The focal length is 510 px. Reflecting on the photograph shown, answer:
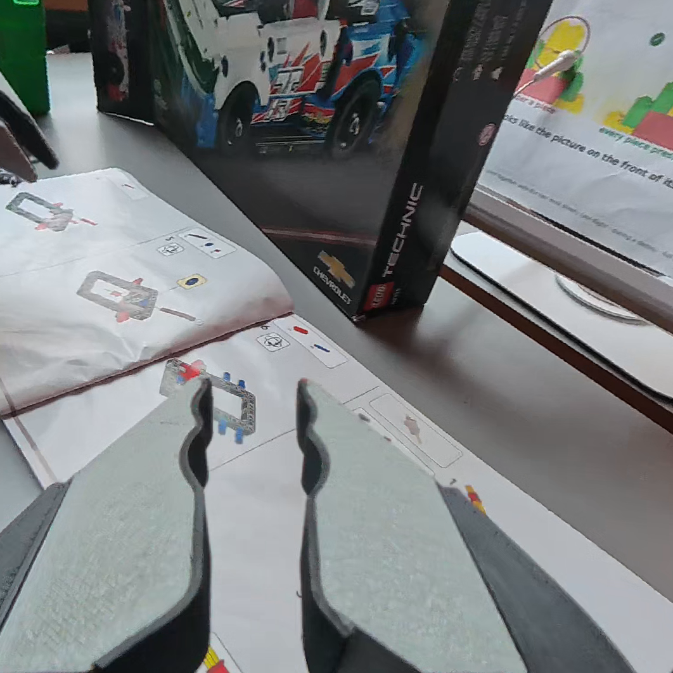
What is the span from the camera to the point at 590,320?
42.8 cm

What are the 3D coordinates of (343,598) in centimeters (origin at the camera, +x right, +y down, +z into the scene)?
(0.1, 3.8, 6.8)

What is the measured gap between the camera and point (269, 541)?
20.7 cm

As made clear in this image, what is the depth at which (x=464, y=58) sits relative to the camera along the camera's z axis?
0.290m

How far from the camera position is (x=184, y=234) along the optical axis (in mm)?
397

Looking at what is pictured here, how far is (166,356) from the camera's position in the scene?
0.941 ft

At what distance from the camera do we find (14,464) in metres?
0.211

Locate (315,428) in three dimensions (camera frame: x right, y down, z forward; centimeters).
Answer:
(-0.6, 2.1, 11.1)

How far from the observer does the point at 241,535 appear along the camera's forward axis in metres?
0.206

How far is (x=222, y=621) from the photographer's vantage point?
17.4 centimetres

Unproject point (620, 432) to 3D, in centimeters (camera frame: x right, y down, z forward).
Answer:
(16.5, 6.4, 33.2)

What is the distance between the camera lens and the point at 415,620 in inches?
2.61
